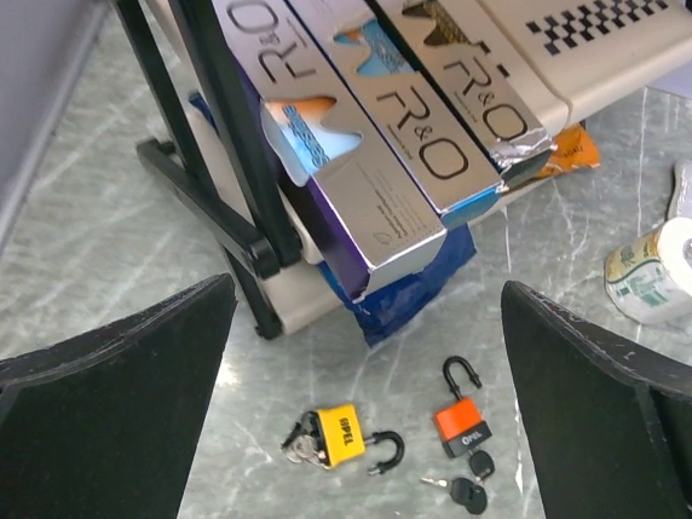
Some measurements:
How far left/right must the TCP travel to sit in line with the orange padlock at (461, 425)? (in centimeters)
right by 7.7 cm
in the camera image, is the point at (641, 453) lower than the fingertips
yes
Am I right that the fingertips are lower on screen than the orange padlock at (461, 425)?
no
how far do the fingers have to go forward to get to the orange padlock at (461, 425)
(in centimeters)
6.2 cm
